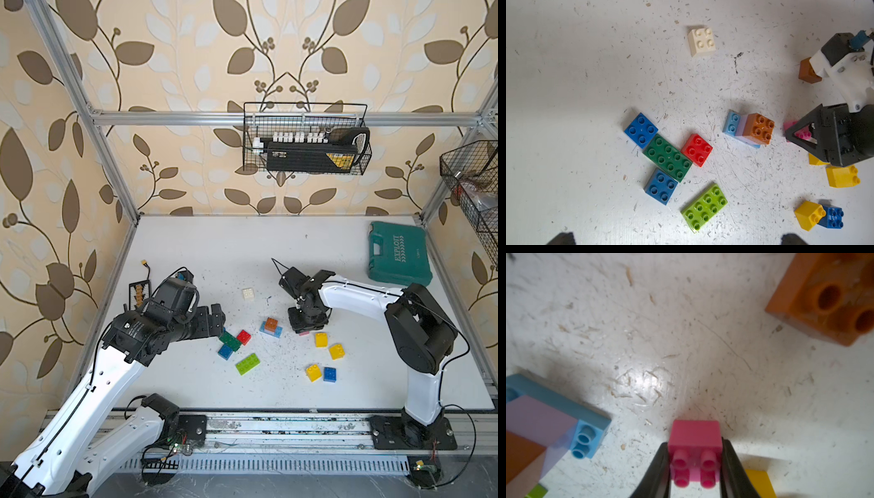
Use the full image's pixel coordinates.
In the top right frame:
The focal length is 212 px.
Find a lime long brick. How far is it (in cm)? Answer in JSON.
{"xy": [704, 206], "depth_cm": 29.3}
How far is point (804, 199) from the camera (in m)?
0.353
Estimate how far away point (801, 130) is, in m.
0.327
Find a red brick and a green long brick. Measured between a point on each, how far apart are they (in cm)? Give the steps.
Red brick: pixel (696, 150), depth ≈ 28.5 cm
Green long brick: pixel (667, 159), depth ≈ 28.2 cm
Offset across the image ≈ 4.0 cm
Depth offset = 28.5 − 28.2 = 0.3 cm
Distance = √(offset across the image² + depth offset²) = √(4.0² + 0.3²) = 4.0 cm
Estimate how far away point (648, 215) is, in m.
0.280
